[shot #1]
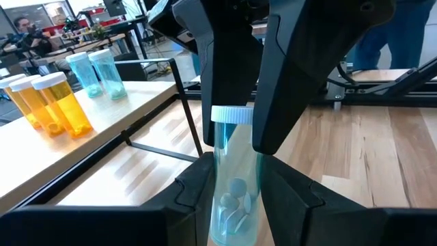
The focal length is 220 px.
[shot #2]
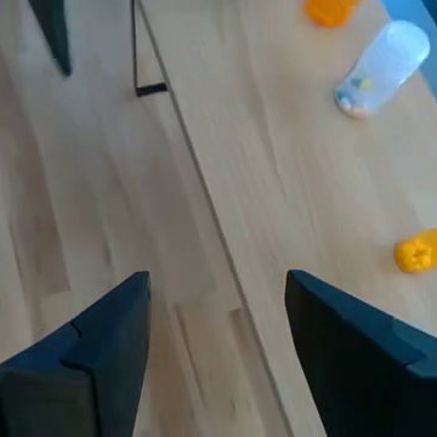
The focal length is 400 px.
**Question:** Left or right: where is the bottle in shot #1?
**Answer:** left

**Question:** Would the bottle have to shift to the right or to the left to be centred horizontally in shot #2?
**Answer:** left

